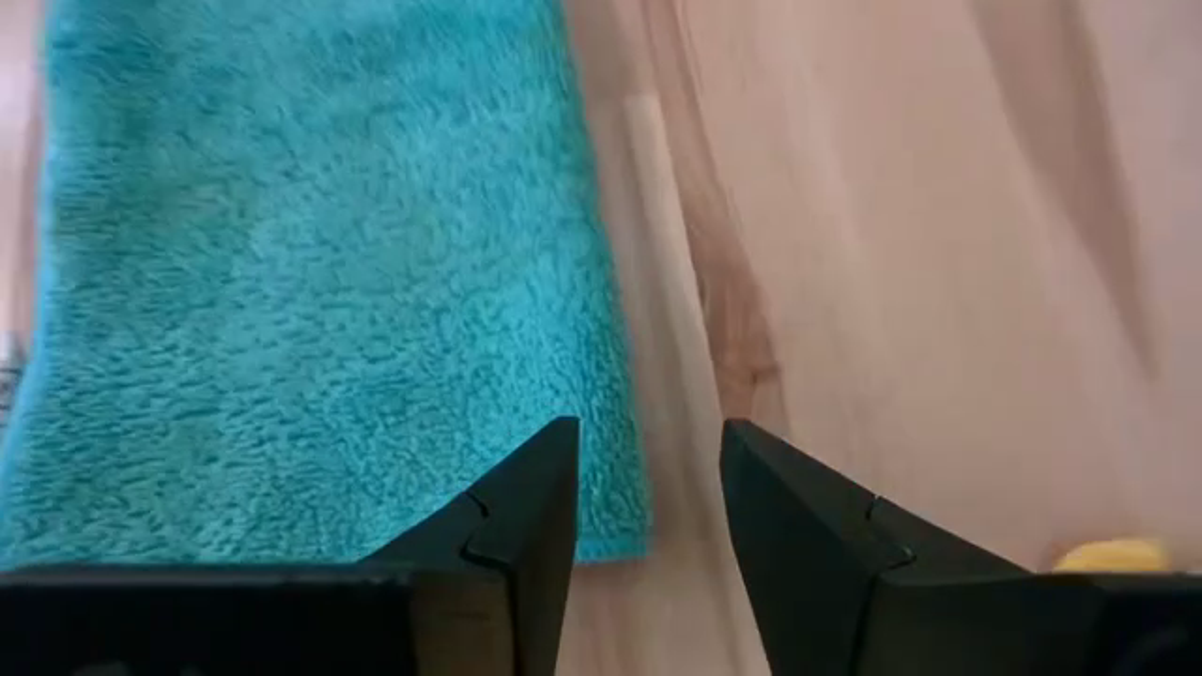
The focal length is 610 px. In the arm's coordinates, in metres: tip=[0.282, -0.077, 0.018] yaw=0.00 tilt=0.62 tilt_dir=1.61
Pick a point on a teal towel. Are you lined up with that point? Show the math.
Teal towel: at (331, 318)
Going straight down, the gripper lands at: (651, 468)
Gap right in the picture ≈ -0.078 m
Gap up in the picture ≈ 0.035 m
Picture right, in the arm's axes = (cos(yaw), sin(yaw)) = (cos(0.00), sin(0.00)) = (1.000, 0.000)
Picture up, in the arm's axes = (-sin(yaw), cos(yaw)) = (0.000, 1.000)
Move = gap right × picture right + gap up × picture up = -0.078 × (1.000, 0.000) + 0.035 × (0.000, 1.000) = (-0.078, 0.035) m
New position = tip + move = (0.282, -0.077) + (-0.078, 0.035) = (0.204, -0.042) m
Distance to move = √((-0.078)² + 0.035²) = 0.085 m
Lined up (within 0.02 m)? 0.085 ≥ 0.02, so no
